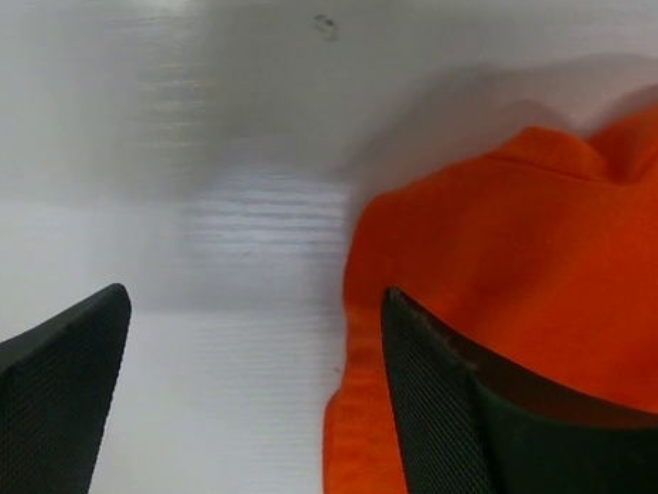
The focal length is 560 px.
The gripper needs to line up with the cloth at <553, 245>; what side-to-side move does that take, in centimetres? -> right 8.6 centimetres
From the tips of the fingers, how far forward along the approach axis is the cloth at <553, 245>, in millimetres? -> 16 millimetres
